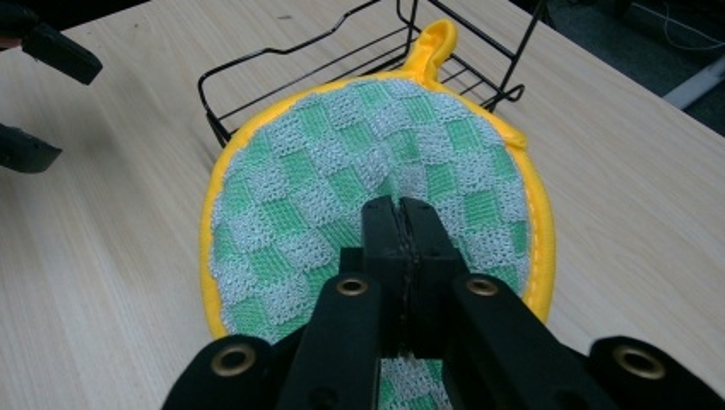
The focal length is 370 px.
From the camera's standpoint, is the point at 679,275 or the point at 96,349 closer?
the point at 96,349

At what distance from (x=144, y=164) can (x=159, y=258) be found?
0.282 feet

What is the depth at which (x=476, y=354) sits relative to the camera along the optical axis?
0.060m

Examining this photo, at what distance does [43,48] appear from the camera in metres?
0.253

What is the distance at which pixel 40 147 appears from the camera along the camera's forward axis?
0.704 ft

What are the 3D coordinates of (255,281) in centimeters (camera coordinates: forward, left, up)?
(12.3, 3.5, -2.5)

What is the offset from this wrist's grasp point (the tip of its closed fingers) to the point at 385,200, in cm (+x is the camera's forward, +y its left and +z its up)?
(0.3, 0.2, 0.8)

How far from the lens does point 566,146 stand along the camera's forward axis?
310 millimetres

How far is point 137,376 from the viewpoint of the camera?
216 mm

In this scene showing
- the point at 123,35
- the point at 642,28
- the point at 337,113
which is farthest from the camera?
the point at 642,28

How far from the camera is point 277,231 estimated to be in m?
0.130

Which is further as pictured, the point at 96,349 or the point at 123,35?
the point at 123,35

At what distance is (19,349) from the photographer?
222 millimetres

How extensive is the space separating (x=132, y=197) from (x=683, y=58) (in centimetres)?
173.9

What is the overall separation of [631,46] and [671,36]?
0.168 metres

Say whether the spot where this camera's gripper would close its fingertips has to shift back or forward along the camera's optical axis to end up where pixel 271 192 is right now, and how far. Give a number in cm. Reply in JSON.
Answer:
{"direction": "forward", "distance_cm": 2.5}

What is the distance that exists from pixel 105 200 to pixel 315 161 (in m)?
0.219

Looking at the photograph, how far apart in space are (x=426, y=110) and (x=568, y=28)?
5.148 ft

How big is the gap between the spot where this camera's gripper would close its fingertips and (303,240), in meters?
0.033

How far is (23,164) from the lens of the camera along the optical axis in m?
0.212

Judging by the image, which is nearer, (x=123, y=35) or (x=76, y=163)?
(x=76, y=163)

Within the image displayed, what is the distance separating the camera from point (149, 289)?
24.2 cm

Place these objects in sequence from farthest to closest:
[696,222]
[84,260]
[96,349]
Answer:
[696,222] > [84,260] > [96,349]

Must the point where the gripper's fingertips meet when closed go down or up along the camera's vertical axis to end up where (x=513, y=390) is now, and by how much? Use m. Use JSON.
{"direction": "down", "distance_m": 0.018}

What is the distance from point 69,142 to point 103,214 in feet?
0.276

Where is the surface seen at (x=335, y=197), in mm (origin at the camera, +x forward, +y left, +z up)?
(134, 9, 3)

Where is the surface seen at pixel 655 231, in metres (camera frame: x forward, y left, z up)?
(0.270, -0.215, -0.020)
